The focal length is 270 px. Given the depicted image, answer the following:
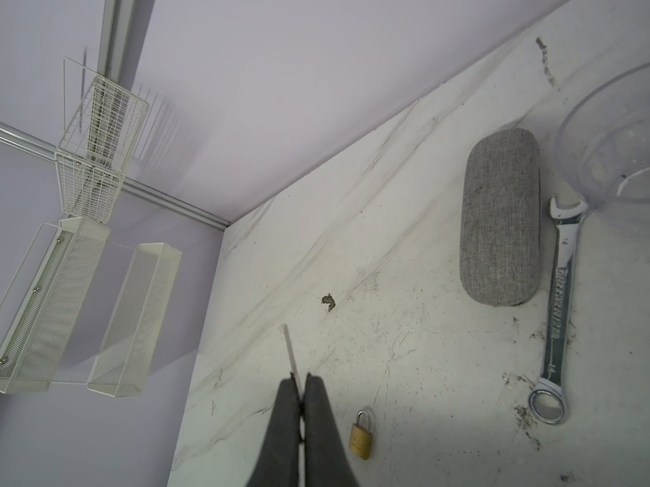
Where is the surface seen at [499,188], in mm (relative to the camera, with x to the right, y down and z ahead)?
(157, -47, 265)

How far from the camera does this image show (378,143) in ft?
1.514

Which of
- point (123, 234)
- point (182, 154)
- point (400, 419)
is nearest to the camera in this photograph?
point (400, 419)

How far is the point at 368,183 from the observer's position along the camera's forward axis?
1.476 ft

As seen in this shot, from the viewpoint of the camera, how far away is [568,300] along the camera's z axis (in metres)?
0.235

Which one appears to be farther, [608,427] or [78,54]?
[78,54]

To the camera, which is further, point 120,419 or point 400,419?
point 120,419

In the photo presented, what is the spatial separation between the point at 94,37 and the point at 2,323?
22.91 inches

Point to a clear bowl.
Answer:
[631,139]

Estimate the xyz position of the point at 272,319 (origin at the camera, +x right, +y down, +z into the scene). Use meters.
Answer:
(-0.105, 0.139, 0.530)

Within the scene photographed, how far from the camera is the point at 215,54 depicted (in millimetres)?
400

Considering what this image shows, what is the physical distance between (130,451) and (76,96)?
763 mm

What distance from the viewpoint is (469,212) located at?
0.925ft

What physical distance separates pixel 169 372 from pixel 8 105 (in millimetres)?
691

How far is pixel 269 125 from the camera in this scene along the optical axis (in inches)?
20.54

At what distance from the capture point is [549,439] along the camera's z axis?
223 mm

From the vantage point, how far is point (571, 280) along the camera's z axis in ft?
0.779

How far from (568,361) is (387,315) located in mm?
163
